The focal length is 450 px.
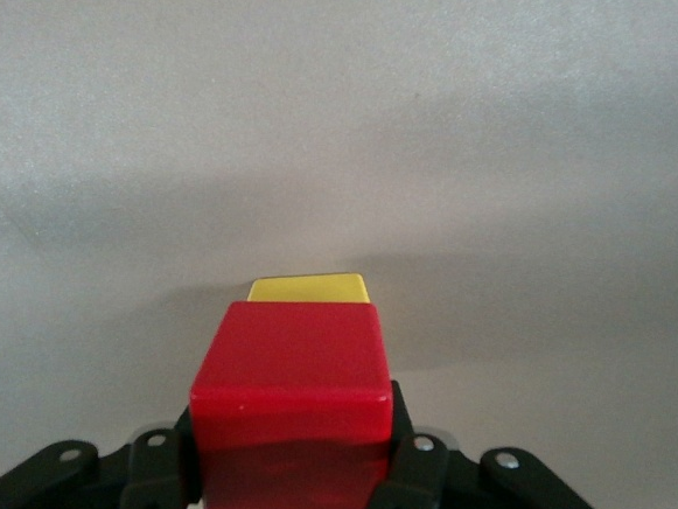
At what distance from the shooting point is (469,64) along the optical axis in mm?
194

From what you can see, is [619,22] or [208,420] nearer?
[208,420]

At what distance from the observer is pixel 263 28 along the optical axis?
0.19 m

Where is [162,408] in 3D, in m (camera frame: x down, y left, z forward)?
(0.080, 0.091, 0.232)

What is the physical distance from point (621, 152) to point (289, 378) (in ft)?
0.61

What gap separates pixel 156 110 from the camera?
0.633 feet

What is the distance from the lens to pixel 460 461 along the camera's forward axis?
11.7cm

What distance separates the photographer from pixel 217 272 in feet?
0.70

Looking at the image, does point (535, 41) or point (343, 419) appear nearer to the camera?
point (343, 419)

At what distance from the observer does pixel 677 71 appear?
0.653ft

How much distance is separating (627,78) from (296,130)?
14.7 cm

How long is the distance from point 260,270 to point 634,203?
17.9 centimetres

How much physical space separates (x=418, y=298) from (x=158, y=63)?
0.16 meters

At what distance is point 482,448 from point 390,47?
21.0cm

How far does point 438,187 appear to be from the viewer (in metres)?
0.21

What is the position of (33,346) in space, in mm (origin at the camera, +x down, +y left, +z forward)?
(46, 152, 220)

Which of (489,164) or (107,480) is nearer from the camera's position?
(107,480)

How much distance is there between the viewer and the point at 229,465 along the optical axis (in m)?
0.12

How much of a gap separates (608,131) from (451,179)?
0.07 metres

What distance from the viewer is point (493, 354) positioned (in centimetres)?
23.2

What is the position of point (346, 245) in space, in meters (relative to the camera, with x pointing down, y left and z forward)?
(-0.004, -0.003, 0.213)
